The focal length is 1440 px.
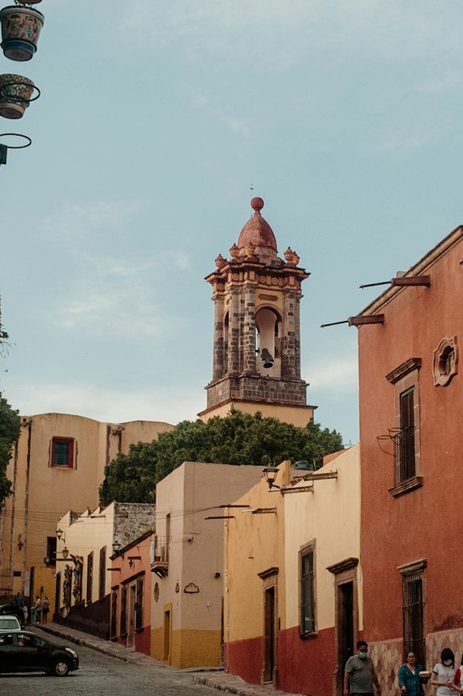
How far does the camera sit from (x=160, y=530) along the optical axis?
44.4 meters

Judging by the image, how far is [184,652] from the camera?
40538 millimetres

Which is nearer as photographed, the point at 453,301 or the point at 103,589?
the point at 453,301

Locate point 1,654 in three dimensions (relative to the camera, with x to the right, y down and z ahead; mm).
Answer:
(-5160, 6856, 32519)

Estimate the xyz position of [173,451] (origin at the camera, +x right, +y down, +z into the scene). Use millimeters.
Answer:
(-2422, 4333, 60336)

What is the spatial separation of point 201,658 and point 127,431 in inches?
1269

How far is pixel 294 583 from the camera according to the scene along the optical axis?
98.2 ft

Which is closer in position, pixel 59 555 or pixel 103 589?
pixel 103 589

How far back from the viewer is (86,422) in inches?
2861

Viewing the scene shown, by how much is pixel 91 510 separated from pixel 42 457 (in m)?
10.2

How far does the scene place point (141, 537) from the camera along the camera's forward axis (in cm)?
4778

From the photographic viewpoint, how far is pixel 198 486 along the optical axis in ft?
139

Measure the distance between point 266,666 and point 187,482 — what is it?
10767 mm

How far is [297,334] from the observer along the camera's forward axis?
69013mm

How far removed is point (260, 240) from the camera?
69.7m

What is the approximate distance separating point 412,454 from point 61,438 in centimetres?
5083

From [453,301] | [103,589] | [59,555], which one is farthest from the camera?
[59,555]

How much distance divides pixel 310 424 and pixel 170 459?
742cm

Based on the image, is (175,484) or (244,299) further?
(244,299)

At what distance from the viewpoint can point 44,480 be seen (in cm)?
7152

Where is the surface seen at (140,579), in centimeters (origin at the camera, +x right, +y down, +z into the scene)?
(-301, 763, 4775)

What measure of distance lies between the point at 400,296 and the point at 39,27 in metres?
12.8

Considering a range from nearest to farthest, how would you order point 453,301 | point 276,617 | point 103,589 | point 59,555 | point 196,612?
1. point 453,301
2. point 276,617
3. point 196,612
4. point 103,589
5. point 59,555
